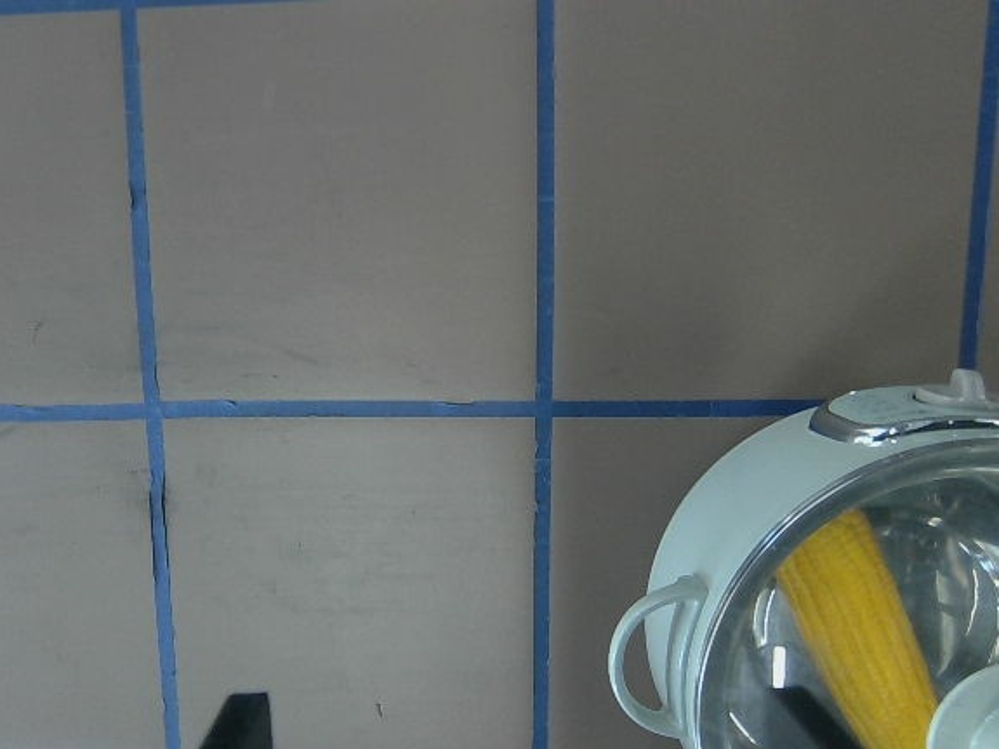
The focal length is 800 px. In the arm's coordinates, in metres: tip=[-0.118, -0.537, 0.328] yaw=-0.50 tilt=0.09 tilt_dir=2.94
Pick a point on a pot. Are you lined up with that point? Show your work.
Pot: pixel (739, 520)
Going straight down, the gripper lands at: (512, 445)
Gap right in the image ≈ 0.104 m
Gap up in the image ≈ -0.018 m
Image right, in the arm's axes = (cos(yaw), sin(yaw)) = (cos(-0.50), sin(-0.50)) = (0.878, -0.479)
Image up, in the arm's axes = (-sin(yaw), cos(yaw)) = (0.479, 0.878)
Move = gap right * image right + gap up * image up = 0.104 * (0.878, -0.479) + (-0.018) * (0.479, 0.878) = (0.083, -0.066) m
Target = tip + move = (-0.118, -0.537) + (0.083, -0.066) = (-0.035, -0.603) m
Distance to move = sqrt(0.083^2 + (-0.066)^2) = 0.106 m
Lined up (within 0.02 m)? 0.106 >= 0.02, so no
